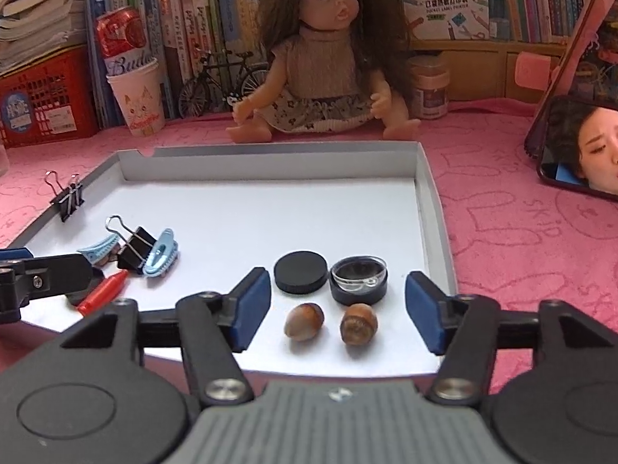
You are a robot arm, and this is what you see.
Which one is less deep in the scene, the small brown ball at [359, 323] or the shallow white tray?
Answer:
small brown ball
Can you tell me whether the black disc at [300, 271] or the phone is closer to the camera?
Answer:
black disc
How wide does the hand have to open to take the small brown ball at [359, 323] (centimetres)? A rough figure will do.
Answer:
2
